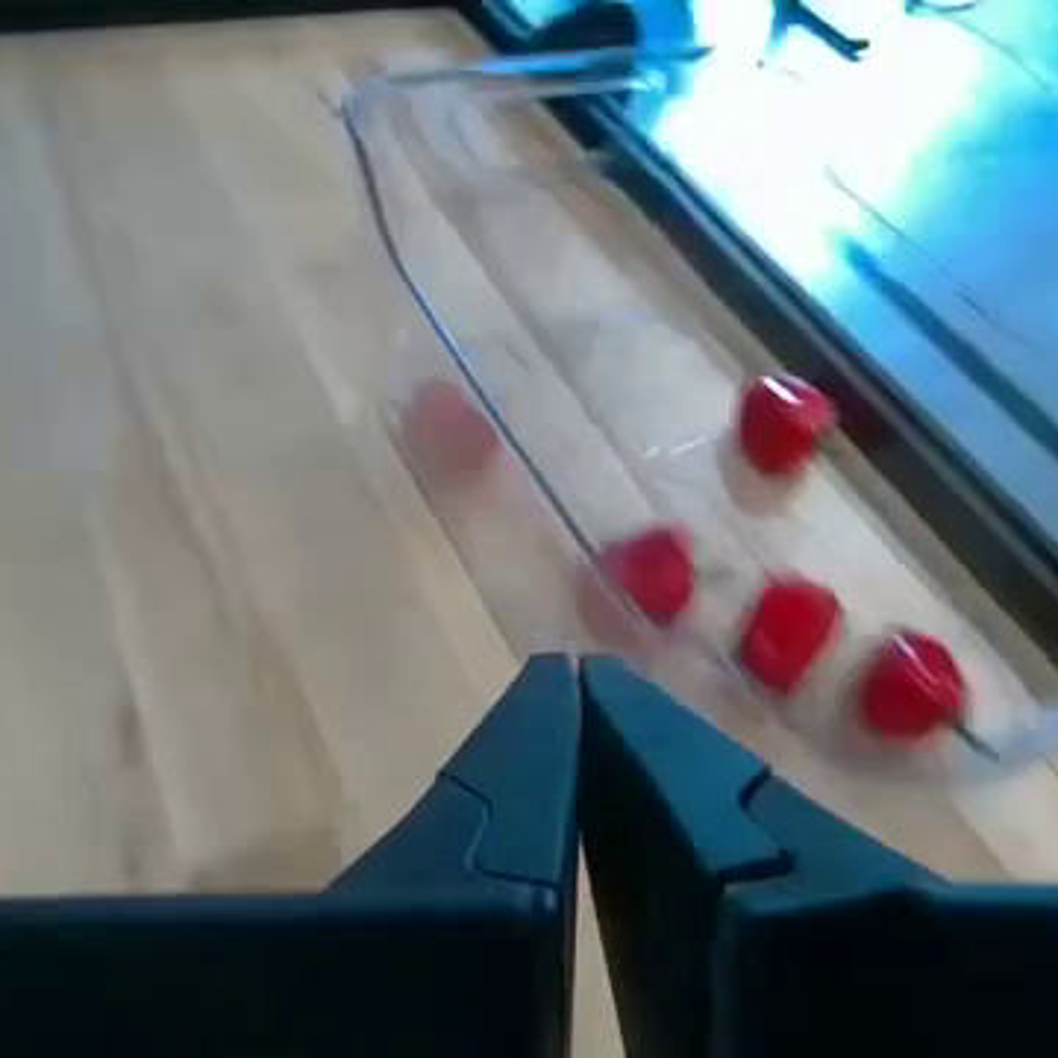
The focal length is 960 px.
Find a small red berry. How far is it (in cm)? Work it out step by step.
Position in the image: (792, 621)
Opposite edges: (761, 685), (812, 583)
Apparent size = √((812 - 761)² + (685 - 583)²) = 114 px
Real size ≈ 3.5 cm
Depth = focal length × real size / apparent size = 960 × 3.5 / 114 = 29.5 cm
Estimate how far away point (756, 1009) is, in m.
0.053
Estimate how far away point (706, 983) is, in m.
0.062
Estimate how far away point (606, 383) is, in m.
0.379
